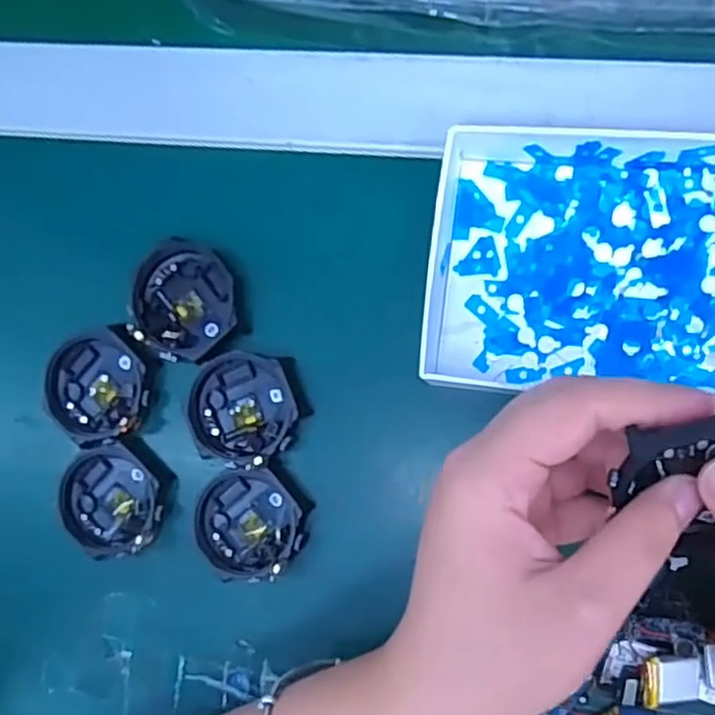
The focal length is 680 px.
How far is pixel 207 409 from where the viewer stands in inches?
12.53

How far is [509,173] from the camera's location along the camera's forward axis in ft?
0.99

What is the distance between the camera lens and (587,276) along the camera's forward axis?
0.934 ft

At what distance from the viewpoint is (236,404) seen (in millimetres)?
318

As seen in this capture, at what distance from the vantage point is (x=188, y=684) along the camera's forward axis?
30.4 centimetres

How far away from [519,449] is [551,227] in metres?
0.14

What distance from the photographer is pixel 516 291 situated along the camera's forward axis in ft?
0.96

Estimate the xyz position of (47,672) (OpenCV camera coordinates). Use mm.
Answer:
(-149, 159, 324)

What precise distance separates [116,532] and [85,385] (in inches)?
2.77

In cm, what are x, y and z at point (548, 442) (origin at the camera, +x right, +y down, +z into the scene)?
(5.5, 2.7, 18.5)

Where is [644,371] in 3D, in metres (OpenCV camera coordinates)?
(0.119, 0.010, 0.272)

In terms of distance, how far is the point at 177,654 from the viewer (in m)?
0.31

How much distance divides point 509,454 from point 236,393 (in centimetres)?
16.4

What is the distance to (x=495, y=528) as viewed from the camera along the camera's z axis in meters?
0.18

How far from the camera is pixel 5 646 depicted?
0.35 m
